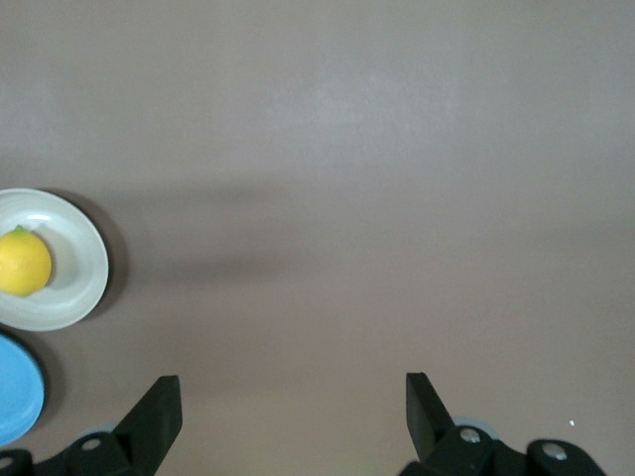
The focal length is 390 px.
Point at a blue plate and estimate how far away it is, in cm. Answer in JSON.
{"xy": [21, 376], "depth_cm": 56.2}
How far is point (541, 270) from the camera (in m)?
0.59
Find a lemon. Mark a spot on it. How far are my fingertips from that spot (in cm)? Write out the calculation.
Where the fingertips would meet: at (294, 379), depth ≈ 16.4 cm
Lemon: at (25, 257), depth ≈ 47.6 cm
Ahead = object depth - fingertip depth = 47.6 - 16.4 = 31.2 cm
Right of the fingertips ≈ -35.8 cm
Down from the fingertips ≈ -3.8 cm
Total distance = √(ahead² + right² + down²) = √(31.2² + (-35.8)² + (-3.8)²) = 47.6 cm
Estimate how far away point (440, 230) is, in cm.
56.5
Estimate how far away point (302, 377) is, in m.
0.61
